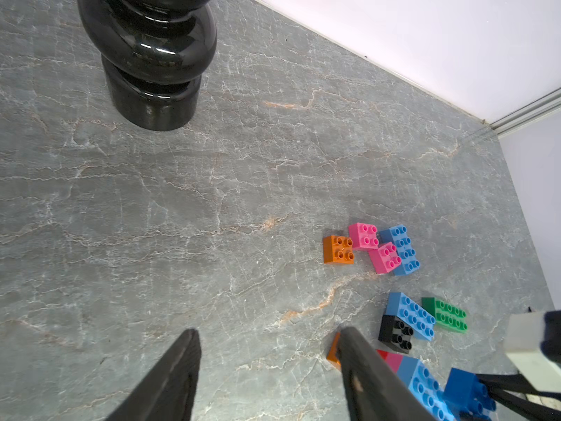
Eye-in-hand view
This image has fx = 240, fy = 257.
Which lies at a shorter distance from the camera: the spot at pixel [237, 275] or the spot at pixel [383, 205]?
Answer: The spot at pixel [237, 275].
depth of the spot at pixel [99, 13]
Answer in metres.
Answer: 0.163 m.
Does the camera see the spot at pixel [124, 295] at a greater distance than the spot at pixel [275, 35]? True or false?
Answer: False.
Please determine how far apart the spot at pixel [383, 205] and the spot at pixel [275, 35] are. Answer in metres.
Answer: 0.318 m.
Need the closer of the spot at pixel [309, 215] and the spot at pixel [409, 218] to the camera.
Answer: The spot at pixel [309, 215].
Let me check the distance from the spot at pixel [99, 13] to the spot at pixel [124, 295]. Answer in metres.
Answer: 0.210 m.
